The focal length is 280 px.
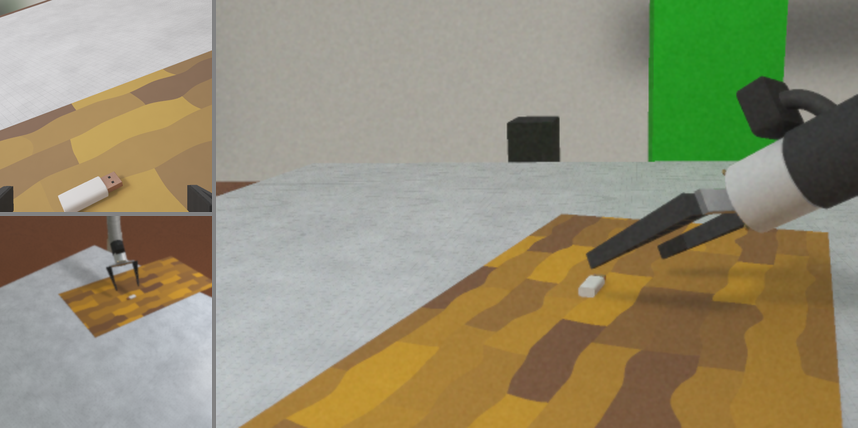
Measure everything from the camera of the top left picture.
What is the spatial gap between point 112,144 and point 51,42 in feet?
1.026

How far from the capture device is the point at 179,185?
0.642ft

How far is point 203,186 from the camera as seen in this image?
0.630ft

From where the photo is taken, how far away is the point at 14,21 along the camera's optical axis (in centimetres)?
66.8

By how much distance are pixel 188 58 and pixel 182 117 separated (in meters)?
0.126

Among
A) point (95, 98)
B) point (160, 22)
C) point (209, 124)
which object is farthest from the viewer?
point (160, 22)

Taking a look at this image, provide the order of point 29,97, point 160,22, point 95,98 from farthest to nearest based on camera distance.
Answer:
1. point 160,22
2. point 29,97
3. point 95,98

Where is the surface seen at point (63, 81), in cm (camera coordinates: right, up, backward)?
(-5.4, 3.2, -36.1)

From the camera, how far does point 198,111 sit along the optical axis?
0.861 feet

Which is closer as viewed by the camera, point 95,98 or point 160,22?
point 95,98

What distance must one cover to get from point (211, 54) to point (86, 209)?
25.5 cm

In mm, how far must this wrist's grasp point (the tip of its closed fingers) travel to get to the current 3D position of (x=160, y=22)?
402

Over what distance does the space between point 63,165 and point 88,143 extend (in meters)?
0.030

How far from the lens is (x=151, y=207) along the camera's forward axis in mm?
184

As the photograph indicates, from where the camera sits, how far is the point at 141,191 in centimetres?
19.6

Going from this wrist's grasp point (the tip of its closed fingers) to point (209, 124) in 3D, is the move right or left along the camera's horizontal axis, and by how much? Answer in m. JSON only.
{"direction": "right", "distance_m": 0.091}

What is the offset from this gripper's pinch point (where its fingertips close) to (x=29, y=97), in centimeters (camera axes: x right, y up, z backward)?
(-8.9, 6.0, -18.5)

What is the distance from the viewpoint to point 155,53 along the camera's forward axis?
0.386m

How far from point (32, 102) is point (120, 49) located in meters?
0.161

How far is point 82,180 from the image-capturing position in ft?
0.695

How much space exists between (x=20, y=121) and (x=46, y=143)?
0.184 ft

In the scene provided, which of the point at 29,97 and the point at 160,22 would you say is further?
the point at 160,22

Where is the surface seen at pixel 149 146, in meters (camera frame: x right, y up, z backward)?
(0.035, -0.033, -0.232)

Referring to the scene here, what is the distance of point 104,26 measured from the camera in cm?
52.2

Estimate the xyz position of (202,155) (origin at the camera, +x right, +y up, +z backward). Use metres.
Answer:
(0.073, -0.037, -0.216)
